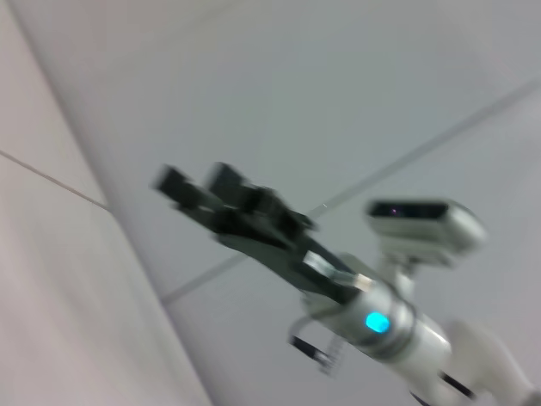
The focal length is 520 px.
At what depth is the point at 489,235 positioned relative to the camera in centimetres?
76.0

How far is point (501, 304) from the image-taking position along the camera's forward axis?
742mm

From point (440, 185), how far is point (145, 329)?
1.519 feet

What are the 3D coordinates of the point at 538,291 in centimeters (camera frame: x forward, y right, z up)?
(74.0, 37.3, -12.3)

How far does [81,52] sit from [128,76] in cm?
9.1

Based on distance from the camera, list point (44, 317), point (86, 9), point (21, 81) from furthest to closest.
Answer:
point (86, 9) → point (21, 81) → point (44, 317)

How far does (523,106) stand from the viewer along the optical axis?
0.80 meters

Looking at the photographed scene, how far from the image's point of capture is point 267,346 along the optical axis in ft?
2.51

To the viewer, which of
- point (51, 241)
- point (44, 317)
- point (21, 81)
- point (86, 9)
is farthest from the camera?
point (86, 9)

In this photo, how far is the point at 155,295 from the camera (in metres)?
0.75

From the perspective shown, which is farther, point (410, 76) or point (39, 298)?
point (410, 76)

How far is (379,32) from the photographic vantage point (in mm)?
840

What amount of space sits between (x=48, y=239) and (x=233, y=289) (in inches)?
13.00

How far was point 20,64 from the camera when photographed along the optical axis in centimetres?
75.9

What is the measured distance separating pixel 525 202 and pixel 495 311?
6.44 inches

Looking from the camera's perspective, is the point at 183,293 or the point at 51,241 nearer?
the point at 51,241

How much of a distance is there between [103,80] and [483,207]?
624mm

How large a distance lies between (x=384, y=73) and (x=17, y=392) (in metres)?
0.68

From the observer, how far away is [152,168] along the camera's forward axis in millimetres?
829

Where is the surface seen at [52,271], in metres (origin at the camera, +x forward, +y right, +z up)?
(0.481, -0.199, -0.063)

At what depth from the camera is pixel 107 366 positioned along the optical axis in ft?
1.56

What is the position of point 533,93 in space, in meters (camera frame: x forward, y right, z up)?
(0.802, 0.396, 0.165)
